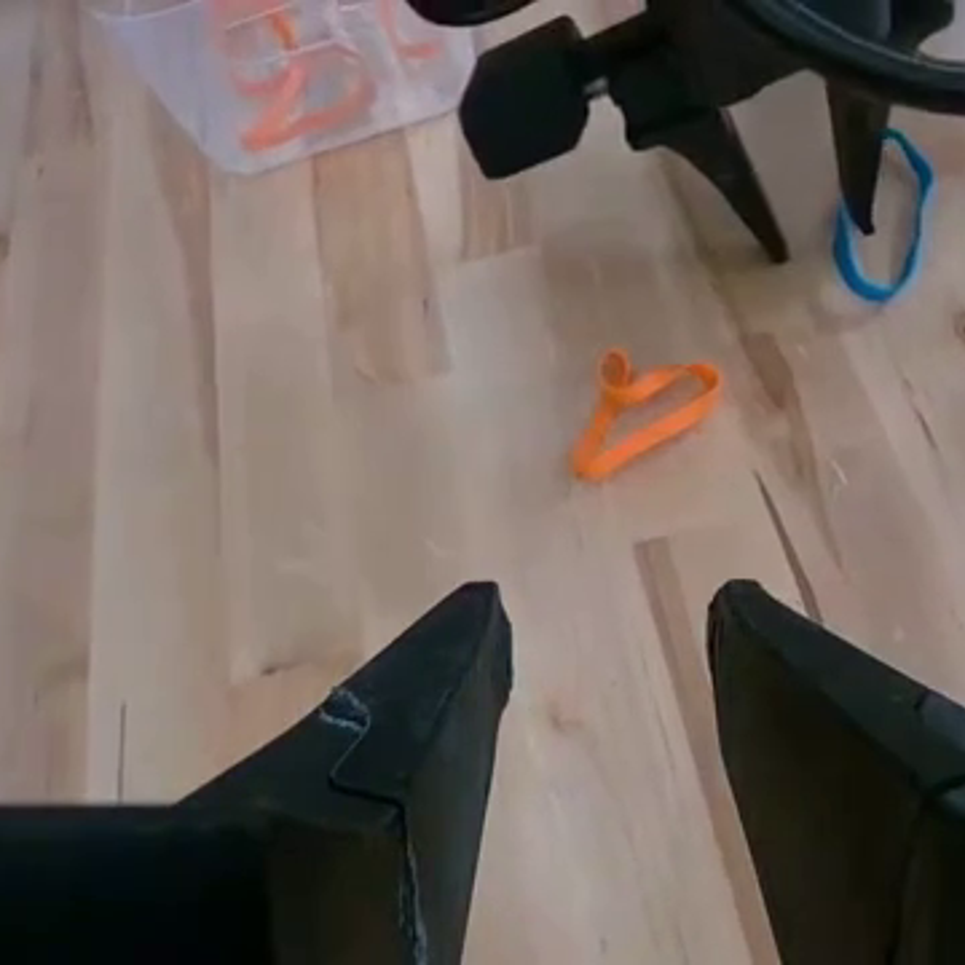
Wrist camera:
finger-to-white basket near 282,79 gap (cm) = 31
